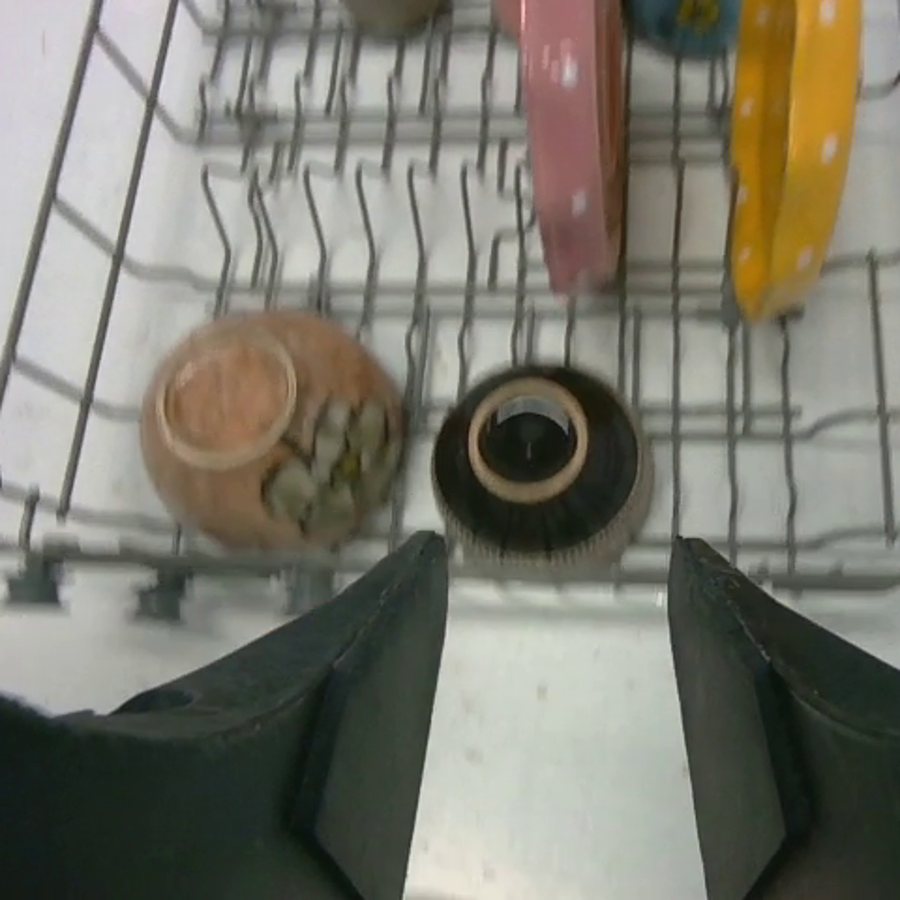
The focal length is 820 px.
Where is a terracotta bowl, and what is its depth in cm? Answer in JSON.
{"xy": [270, 407], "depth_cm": 36.7}
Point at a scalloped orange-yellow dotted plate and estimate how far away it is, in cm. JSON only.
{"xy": [795, 83], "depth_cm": 28.2}
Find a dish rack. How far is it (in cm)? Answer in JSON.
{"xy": [287, 169], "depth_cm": 48.8}
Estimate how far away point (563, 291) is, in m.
0.367
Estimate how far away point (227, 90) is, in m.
0.509
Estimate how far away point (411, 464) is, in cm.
43.6
